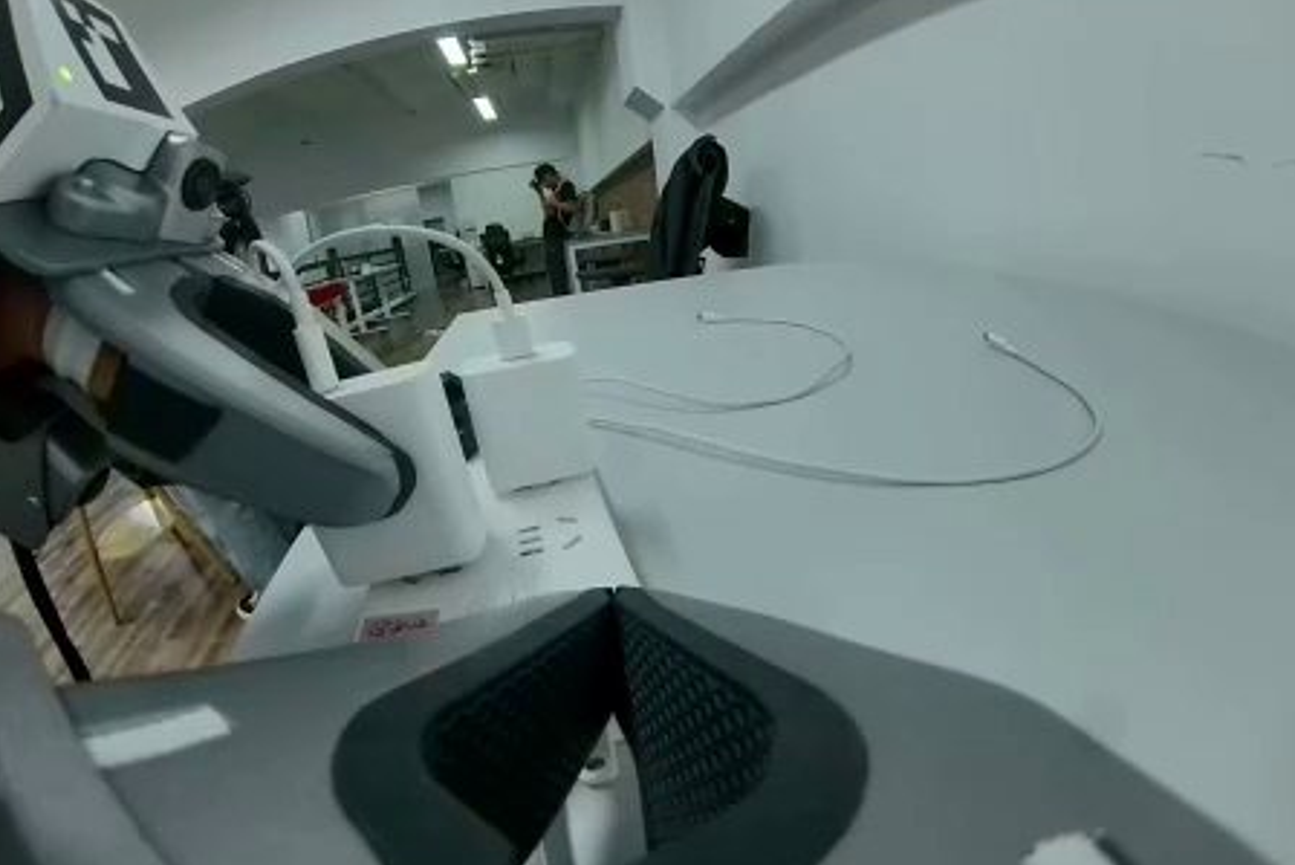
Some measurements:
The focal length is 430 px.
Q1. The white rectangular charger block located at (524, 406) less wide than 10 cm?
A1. Yes

